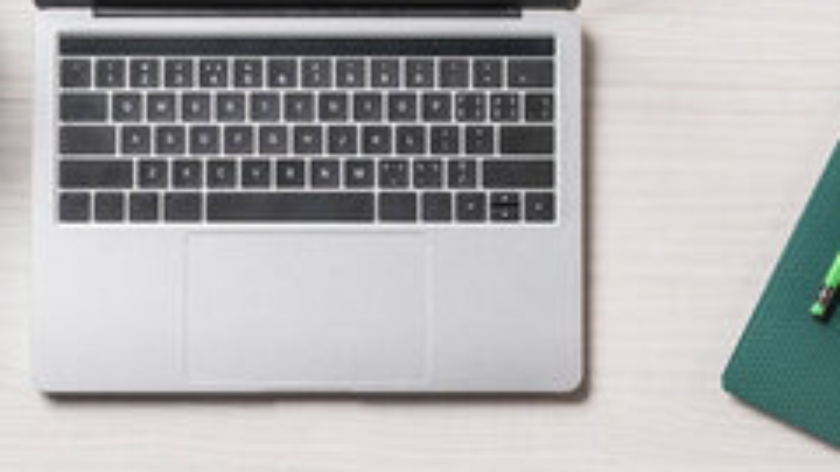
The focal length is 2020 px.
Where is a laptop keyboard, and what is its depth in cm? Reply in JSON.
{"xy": [306, 131], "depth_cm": 108.1}
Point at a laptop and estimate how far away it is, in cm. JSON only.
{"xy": [302, 36], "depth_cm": 107.8}
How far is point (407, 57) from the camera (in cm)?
107.8
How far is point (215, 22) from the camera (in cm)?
107.8
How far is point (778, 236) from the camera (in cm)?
110.4
